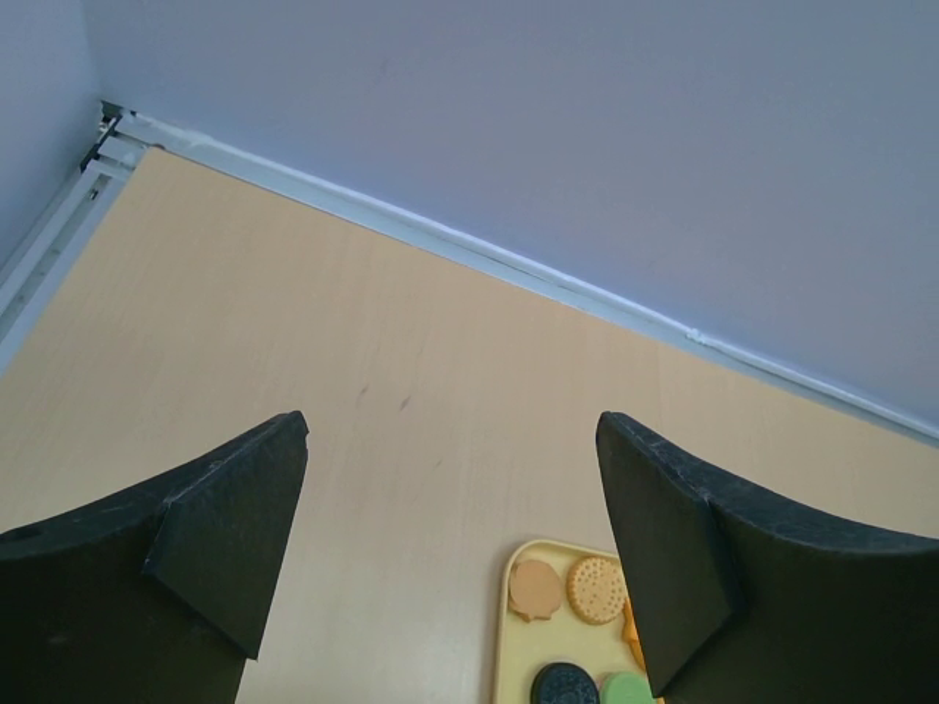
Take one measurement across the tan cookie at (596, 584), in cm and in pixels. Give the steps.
Physical size ≈ 4.7 cm
Edges: (596, 558), (596, 624)
Apparent size = 624 - 558 = 66 px
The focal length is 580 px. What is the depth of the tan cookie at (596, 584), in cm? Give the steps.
Depth = focal length × physical size / apparent size = 580 × 4.7 / 66 = 41.3 cm
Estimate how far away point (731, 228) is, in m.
0.52
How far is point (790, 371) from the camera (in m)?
0.67
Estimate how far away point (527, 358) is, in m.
0.52
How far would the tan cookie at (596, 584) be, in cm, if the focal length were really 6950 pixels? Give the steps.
Depth = focal length × physical size / apparent size = 6950 × 4.7 / 66 = 494.9 cm
